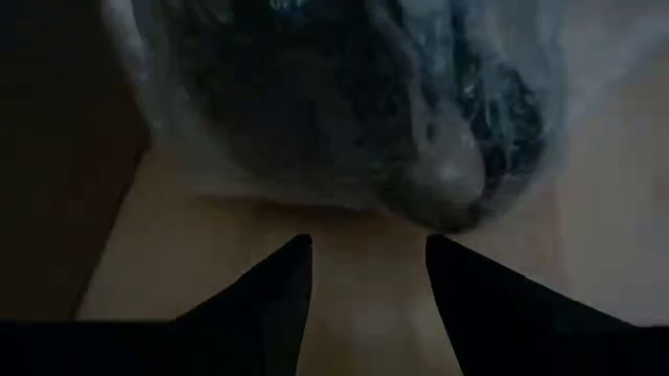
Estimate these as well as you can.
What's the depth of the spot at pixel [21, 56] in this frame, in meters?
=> Estimated at 0.105 m.
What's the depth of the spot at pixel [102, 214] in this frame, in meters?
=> Estimated at 0.153 m.
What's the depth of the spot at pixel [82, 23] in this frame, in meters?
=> Estimated at 0.125 m.
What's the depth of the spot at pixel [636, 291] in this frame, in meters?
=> Estimated at 0.138 m.
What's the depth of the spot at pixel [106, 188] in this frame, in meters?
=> Estimated at 0.152 m.
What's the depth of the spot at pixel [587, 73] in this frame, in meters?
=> Estimated at 0.195 m.
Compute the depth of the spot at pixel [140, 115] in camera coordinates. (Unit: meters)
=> Depth: 0.170 m.
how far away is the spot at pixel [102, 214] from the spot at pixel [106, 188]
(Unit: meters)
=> Estimated: 0.012 m.
